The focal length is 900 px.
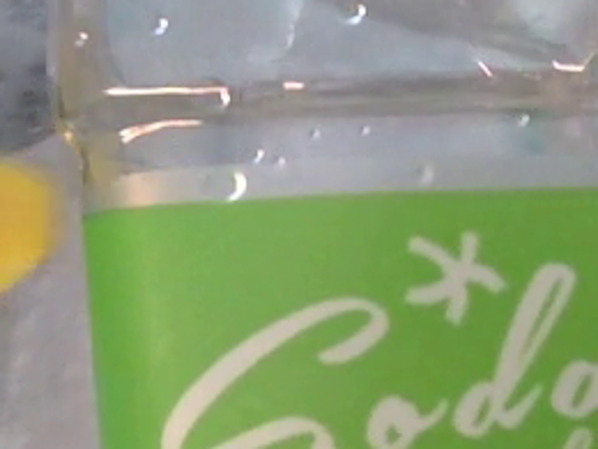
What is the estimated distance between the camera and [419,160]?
0.051 m

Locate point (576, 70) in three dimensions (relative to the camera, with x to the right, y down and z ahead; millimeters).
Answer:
(17, -10, 54)

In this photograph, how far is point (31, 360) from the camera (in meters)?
0.501

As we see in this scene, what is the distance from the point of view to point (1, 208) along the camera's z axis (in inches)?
7.37

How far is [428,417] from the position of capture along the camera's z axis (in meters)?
0.050

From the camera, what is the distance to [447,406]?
50 millimetres

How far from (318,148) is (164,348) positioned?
1.5cm

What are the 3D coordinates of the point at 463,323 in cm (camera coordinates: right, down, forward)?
(0.9, 0.6, 5.0)

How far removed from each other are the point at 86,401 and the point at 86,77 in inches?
16.40

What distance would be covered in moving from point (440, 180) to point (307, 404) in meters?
0.015

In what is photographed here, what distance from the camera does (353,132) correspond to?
0.175 ft

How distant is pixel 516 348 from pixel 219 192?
1.9 centimetres

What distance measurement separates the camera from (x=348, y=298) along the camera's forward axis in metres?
0.051

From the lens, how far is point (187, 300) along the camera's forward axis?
0.178 feet

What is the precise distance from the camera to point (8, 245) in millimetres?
186

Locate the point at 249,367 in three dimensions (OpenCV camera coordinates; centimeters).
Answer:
(-0.3, 0.8, 5.2)

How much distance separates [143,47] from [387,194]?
0.021 metres
